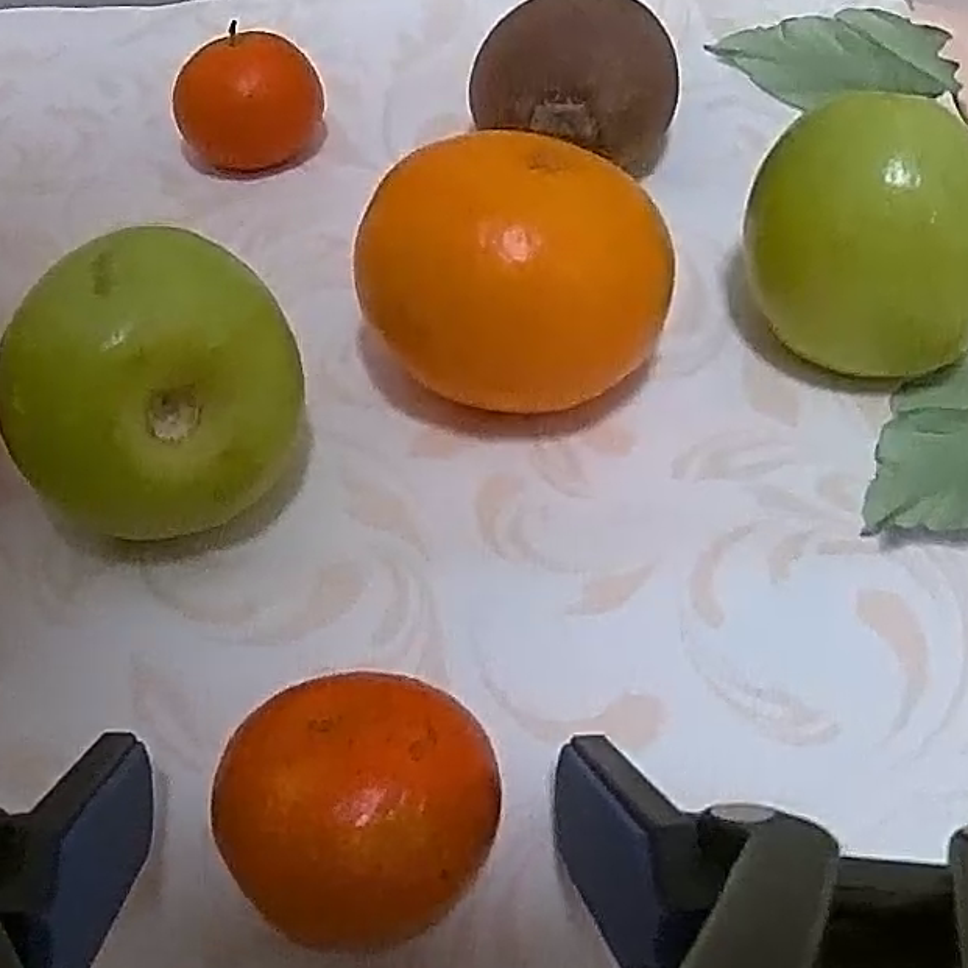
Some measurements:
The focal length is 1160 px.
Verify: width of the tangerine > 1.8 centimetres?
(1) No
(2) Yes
2

